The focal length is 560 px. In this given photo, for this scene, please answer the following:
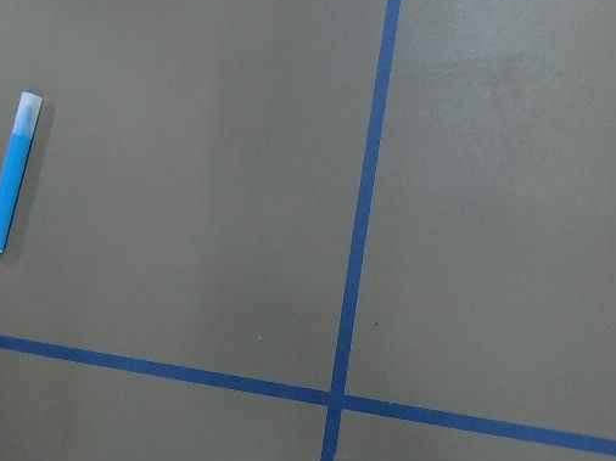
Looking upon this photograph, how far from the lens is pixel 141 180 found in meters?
0.438

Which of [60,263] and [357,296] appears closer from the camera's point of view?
[357,296]

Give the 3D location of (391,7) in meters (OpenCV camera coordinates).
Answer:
(0.063, -0.169, 0.428)

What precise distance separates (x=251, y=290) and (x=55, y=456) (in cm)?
19.4

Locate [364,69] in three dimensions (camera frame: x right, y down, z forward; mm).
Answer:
(43, -121, 425)

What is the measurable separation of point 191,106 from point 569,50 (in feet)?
0.928

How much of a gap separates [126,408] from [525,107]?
14.39 inches

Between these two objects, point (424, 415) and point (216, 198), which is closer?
point (424, 415)

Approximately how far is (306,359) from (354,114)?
18.4 centimetres

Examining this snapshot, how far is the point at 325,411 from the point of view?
0.396m

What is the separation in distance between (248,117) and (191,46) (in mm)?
77

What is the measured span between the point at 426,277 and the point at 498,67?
0.163 m

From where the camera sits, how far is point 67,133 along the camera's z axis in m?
0.452

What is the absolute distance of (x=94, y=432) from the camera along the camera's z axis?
0.417 m

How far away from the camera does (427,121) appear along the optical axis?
413mm

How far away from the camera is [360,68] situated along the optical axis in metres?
0.425

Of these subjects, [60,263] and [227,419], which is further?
[60,263]

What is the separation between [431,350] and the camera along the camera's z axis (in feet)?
1.285

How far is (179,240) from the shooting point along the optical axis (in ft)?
1.401

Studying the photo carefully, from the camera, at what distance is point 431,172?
0.408 metres

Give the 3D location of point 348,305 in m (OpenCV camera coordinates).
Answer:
(0.029, 0.054, 0.403)
